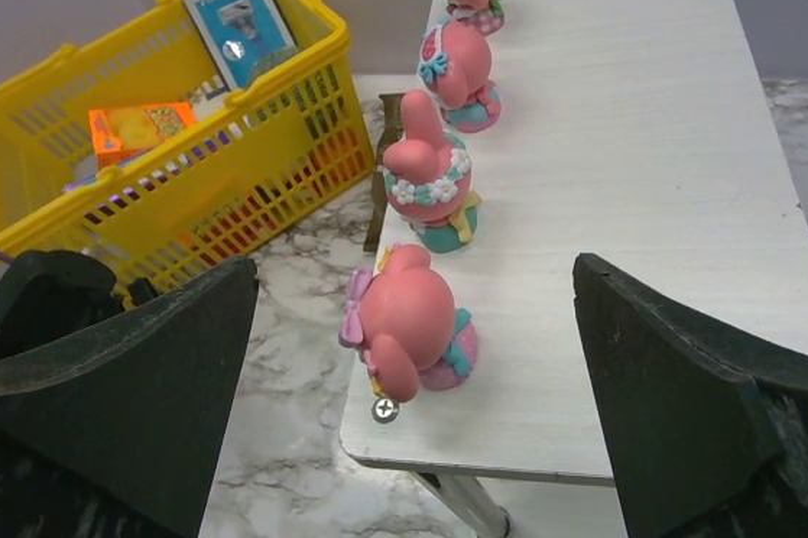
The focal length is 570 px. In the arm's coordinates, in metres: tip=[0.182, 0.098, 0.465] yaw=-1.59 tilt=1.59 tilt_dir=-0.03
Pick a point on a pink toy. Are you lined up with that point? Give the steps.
Pink toy: pixel (412, 339)
Spot straight below the gripper: (482, 413)
Gap right in the image: about -0.016 m
Gap up in the image: about 0.012 m
Image right, in the arm's axes = (cos(yaw), sin(yaw)) = (cos(-1.59), sin(-1.59)) = (-0.019, -1.000)
Image up, in the arm's axes = (-sin(yaw), cos(yaw)) = (1.000, -0.019)
Move = gap right * image right + gap up * image up = -0.016 * (-0.019, -1.000) + 0.012 * (1.000, -0.019) = (0.012, 0.016) m
Target = tip + move = (0.182, 0.098) + (0.012, 0.016) = (0.194, 0.114) m
Length of the move = sqrt(0.012^2 + 0.016^2) = 0.02000 m
Lined up (within 0.02 m)? 0.02000 >= 0.02, so no
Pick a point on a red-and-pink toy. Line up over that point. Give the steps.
Red-and-pink toy: pixel (454, 61)
Spot straight below the gripper: (482, 413)
Gap right in the image: about 0.006 m, after correcting for the viewing angle (in raw pixels, the point is left of the landing spot)
Gap up in the image: about 0.161 m
Image right, in the arm's axes = (cos(yaw), sin(yaw)) = (cos(-1.59), sin(-1.59)) = (-0.019, -1.000)
Image up, in the arm's axes = (-sin(yaw), cos(yaw)) = (1.000, -0.019)
Move = gap right * image right + gap up * image up = 0.006 * (-0.019, -1.000) + 0.161 * (1.000, -0.019) = (0.161, -0.009) m
Target = tip + move = (0.182, 0.098) + (0.161, -0.009) = (0.343, 0.089) m
Length of the move = sqrt(0.161^2 + (-0.009)^2) = 0.161 m
Lined up already (within 0.02 m)? 0.161 >= 0.02, so no
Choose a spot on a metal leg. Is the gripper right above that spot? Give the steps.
Metal leg: pixel (461, 493)
Spot straight below the gripper: (482, 413)
Gap right in the image: about -0.039 m
Gap up in the image: about 0.007 m, after correcting for the viewing angle (in raw pixels, the point is below the landing spot)
Image right, in the arm's axes = (cos(yaw), sin(yaw)) = (cos(-1.59), sin(-1.59)) = (-0.019, -1.000)
Image up, in the arm's axes = (-sin(yaw), cos(yaw)) = (1.000, -0.019)
Move = gap right * image right + gap up * image up = -0.039 * (-0.019, -1.000) + 0.007 * (1.000, -0.019) = (0.008, 0.039) m
Target = tip + move = (0.182, 0.098) + (0.008, 0.039) = (0.190, 0.137) m
Length of the move = sqrt(0.008^2 + 0.039^2) = 0.040 m
Lined up (within 0.02 m)? 0.040 >= 0.02, so no
